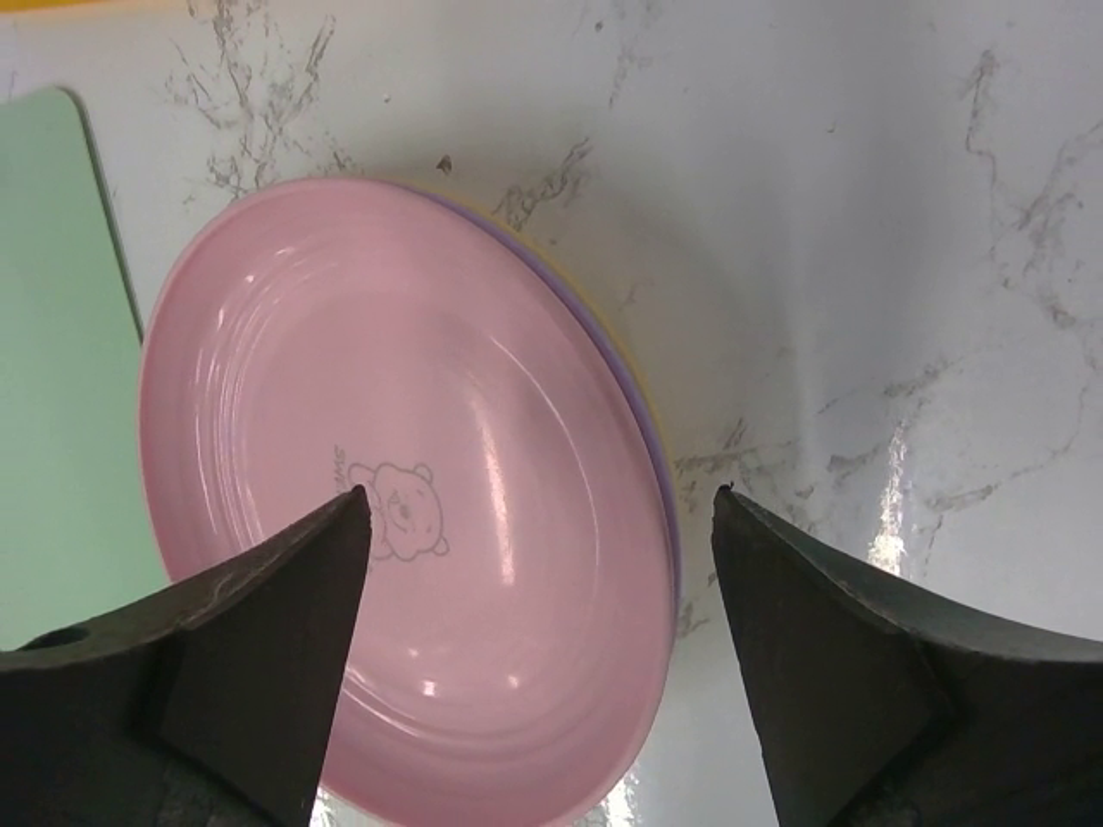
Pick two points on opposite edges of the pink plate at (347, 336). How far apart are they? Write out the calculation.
Real size ~ 18.9 cm
Edges: (209, 226), (618, 776)
Size in the image = sqrt((618 - 209)**2 + (776 - 226)**2) = 685 px
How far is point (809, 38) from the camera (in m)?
0.162
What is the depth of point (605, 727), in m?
0.183
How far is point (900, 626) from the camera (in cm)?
7.6
